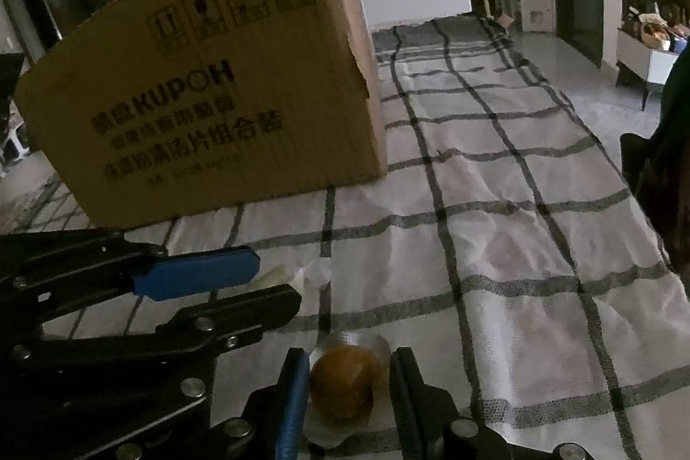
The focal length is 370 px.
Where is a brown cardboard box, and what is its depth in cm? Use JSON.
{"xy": [225, 81], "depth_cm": 16.0}
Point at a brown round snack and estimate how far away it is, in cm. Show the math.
Position in the image: (342, 376)
Opposite edges: (334, 418), (349, 345)
Span in the image = √((349 − 334)² + (418 − 345)²) = 75 px
Real span ≈ 2.5 cm
Distance from the camera = focal length × real span ÷ span in the image = 370 × 2.5 ÷ 75 = 12.3 cm
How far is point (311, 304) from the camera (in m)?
0.162
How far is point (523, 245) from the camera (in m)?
0.153
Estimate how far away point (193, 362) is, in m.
0.098
